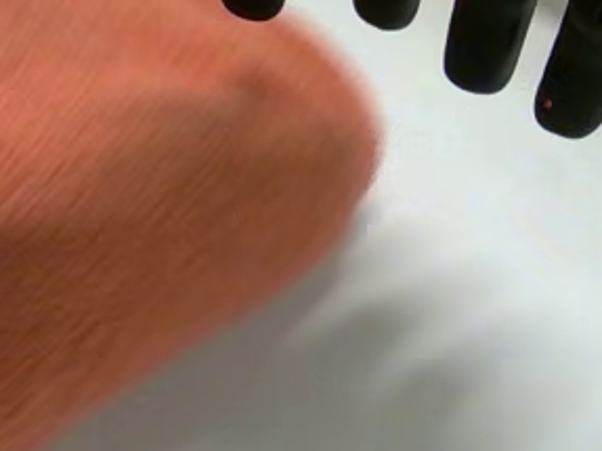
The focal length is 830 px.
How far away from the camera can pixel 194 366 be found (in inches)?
7.33

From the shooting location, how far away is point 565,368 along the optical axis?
0.789 feet

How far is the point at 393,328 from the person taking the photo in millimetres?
225

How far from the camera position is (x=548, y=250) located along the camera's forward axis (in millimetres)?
298

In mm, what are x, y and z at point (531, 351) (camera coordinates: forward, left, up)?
(241, -66, -36)

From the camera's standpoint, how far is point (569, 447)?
211mm

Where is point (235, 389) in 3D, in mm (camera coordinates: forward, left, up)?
(185, 15, -37)

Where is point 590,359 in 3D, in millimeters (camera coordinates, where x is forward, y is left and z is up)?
(250, -85, -40)

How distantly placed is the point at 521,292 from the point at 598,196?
113 millimetres

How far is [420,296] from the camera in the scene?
0.243 meters

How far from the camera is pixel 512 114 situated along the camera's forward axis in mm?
403

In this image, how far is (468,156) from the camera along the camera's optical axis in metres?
0.342

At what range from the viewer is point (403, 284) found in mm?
245
